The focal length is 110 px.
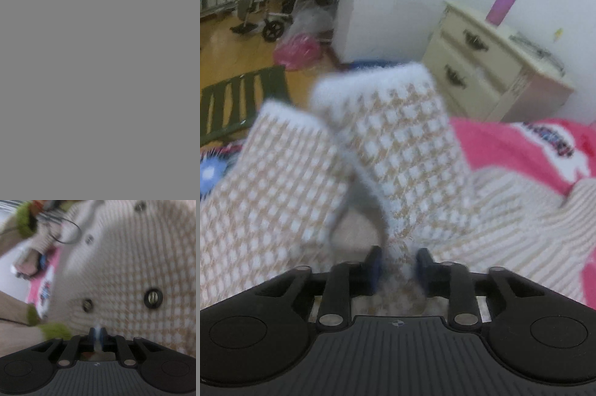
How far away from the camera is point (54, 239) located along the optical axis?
0.47 m

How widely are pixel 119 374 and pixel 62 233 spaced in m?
0.60

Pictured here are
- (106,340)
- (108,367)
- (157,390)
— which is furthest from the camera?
(106,340)

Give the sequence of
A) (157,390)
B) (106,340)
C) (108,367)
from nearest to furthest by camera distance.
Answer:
(157,390), (108,367), (106,340)

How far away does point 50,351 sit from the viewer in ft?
0.21

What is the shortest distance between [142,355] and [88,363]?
3.6cm

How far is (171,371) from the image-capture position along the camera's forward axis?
1.60 inches

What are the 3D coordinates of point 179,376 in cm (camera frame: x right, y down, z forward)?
(4.2, 3.9, 3.6)

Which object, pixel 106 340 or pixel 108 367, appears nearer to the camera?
pixel 108 367

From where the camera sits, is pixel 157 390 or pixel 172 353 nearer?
pixel 157 390

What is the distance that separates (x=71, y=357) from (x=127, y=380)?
35 millimetres

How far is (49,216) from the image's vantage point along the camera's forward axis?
4.085 feet

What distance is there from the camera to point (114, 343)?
0.293 feet

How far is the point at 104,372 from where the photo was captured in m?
0.05

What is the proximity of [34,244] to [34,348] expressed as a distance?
1.781 ft

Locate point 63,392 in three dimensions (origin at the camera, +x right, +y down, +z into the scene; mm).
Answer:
(-15, 39, 33)

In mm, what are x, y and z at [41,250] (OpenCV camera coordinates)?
(-271, -229, 459)

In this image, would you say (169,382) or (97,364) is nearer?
(169,382)

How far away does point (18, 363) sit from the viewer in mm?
46

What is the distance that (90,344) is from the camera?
0.09m

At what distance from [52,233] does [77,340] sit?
1.838 ft

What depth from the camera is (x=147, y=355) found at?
59 millimetres
